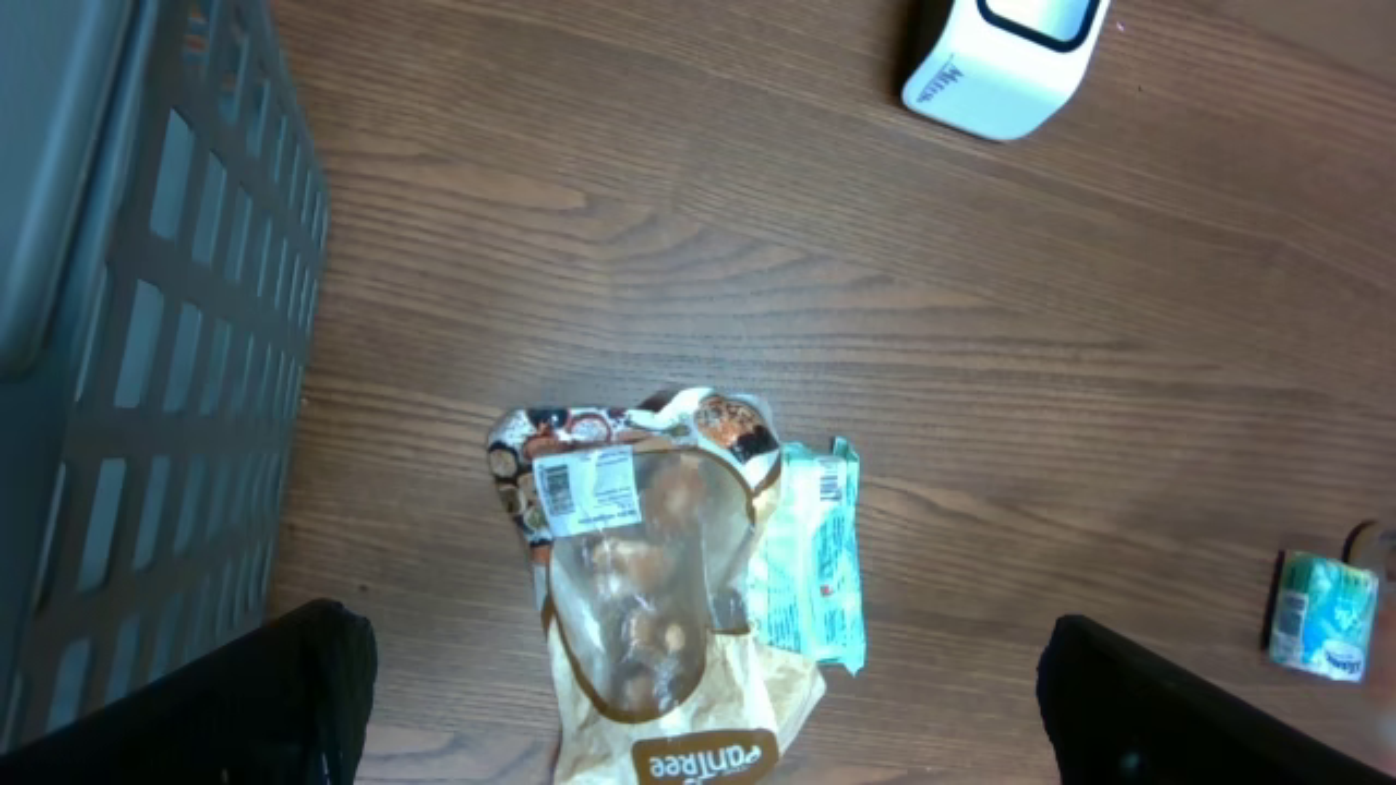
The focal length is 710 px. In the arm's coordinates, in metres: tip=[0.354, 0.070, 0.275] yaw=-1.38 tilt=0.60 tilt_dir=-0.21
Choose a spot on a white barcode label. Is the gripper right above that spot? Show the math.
White barcode label: at (583, 480)
Where the gripper would land: (561, 511)
Error right in the image: about 0.010 m
Error up in the image: about 0.014 m
Image right, in the arm's axes = (cos(yaw), sin(yaw)) = (cos(-1.38), sin(-1.38)) = (0.190, -0.982)
Image up, in the arm's axes = (-sin(yaw), cos(yaw)) = (0.982, 0.190)
Move = error right * image right + error up * image up = 0.010 * (0.190, -0.982) + 0.014 * (0.982, 0.190) = (0.016, -0.007) m
New position = tip + move = (0.354, 0.070) + (0.016, -0.007) = (0.370, 0.063) m
Length of the move = sqrt(0.016^2 + (-0.007)^2) = 0.017 m
Lined up (within 0.02 m)? 0.017 < 0.02, so yes
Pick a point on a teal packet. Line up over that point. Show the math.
Teal packet: at (801, 576)
Where the gripper would land: (561, 511)
Error right in the image: about 0.126 m
Error up in the image: about -0.035 m
Image right, in the arm's axes = (cos(yaw), sin(yaw)) = (cos(-1.38), sin(-1.38)) = (0.190, -0.982)
Image up, in the arm's axes = (-sin(yaw), cos(yaw)) = (0.982, 0.190)
Move = error right * image right + error up * image up = 0.126 * (0.190, -0.982) + (-0.035) * (0.982, 0.190) = (-0.010, -0.130) m
New position = tip + move = (0.354, 0.070) + (-0.010, -0.130) = (0.344, -0.060) m
Length of the move = sqrt((-0.010)^2 + (-0.130)^2) = 0.130 m
Lined up before the move (within 0.02 m)? 0.130 >= 0.02, so no
